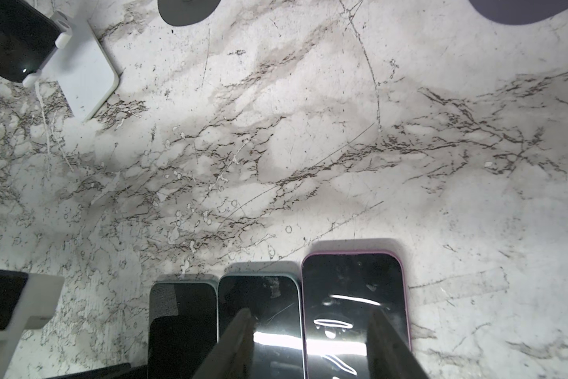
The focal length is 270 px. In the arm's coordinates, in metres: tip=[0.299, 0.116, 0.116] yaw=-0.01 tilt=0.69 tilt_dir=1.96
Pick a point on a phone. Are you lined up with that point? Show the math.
Phone: at (351, 284)
Where the gripper would land if lowered vertically: (346, 274)
Gap right in the image ≈ 0.003 m
Gap up in the image ≈ -0.006 m
Image right, in the arm's axes = (cos(yaw), sin(yaw)) = (cos(-0.01), sin(-0.01)) = (1.000, -0.010)
Image up, in the arm's axes = (-sin(yaw), cos(yaw)) = (0.010, 1.000)
Move = gap right · image right + gap up · image up = 0.003 · (1.000, -0.010) + (-0.006) · (0.010, 1.000) = (0.003, -0.006) m
Target = tip + move = (0.299, 0.116) + (0.003, -0.006) = (0.302, 0.110) m
Distance to move = √(0.003² + (-0.006)²) = 0.007 m
Lined up (within 0.02 m)? 0.007 < 0.02, so yes
